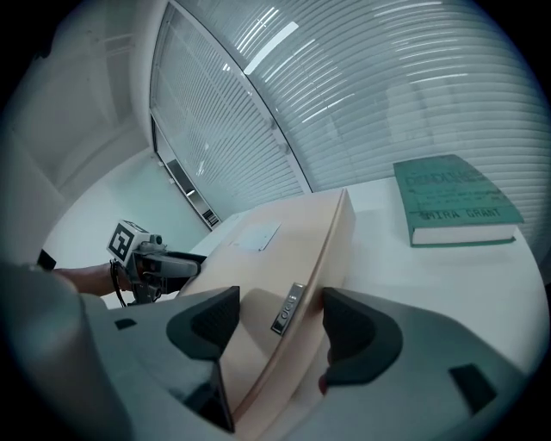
what is distance of the box near column 280, row 245 to the camera
[mm] The box near column 280, row 245 sits about 139 mm away.
From this vantage point, how far off is the spot at pixel column 332, row 186? [mm] Roughly 420 mm from the viewpoint.
What's the depth to the spot at pixel column 283, row 198? [mm] Depth: 606 mm.
Is the spot at pixel column 353, row 276 in front of the spot at pixel column 368, row 307, as seen from the camera? Answer yes or no. No.
